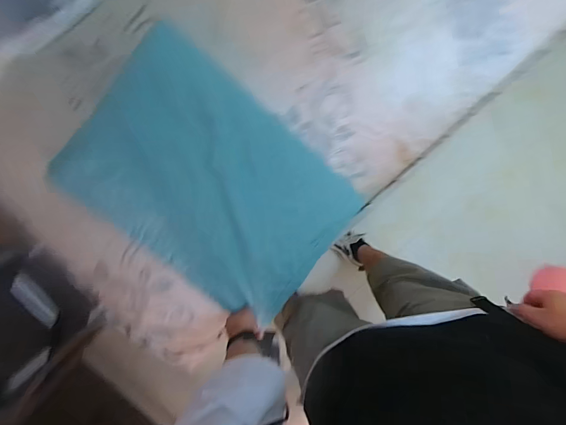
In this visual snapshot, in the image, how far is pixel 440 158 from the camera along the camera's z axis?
1.448 m

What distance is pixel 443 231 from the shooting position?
59.56 inches

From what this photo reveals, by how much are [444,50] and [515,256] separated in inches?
46.95

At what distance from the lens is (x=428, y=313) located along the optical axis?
2.171ft

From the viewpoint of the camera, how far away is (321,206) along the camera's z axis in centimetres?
81.0

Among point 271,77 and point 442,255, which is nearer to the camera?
point 271,77

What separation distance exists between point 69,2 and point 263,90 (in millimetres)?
470

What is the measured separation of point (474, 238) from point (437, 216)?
228 mm

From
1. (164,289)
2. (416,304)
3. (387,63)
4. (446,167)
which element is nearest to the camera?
(416,304)

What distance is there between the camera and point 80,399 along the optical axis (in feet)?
2.619

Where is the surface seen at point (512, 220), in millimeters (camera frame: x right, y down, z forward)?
(1128, 41, 1525)

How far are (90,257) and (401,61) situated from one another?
0.961 m

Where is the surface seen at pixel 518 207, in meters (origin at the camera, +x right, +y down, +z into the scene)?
(1.155, -0.026, 1.518)

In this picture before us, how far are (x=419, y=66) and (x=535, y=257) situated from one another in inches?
49.62

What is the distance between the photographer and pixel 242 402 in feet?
1.290

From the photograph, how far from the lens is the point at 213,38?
2.355 feet

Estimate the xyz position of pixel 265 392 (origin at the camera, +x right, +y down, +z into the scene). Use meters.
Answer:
(-0.023, 0.234, 0.403)

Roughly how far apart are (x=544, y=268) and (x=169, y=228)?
159.2 cm

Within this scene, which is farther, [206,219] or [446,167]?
[446,167]

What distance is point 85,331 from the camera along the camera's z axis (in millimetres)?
968

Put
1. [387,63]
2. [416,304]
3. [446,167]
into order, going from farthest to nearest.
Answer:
[446,167] > [387,63] > [416,304]

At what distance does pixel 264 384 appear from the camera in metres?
0.411
